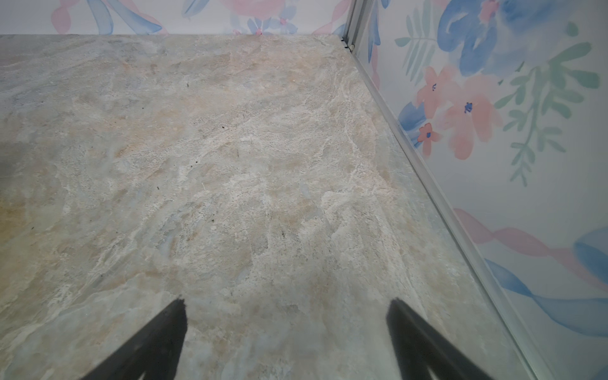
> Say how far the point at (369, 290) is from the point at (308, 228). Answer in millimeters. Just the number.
80
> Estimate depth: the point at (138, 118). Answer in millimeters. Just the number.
293
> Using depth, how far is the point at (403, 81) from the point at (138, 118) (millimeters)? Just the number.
429
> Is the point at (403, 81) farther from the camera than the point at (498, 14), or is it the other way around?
point at (403, 81)
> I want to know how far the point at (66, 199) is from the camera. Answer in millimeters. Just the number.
225
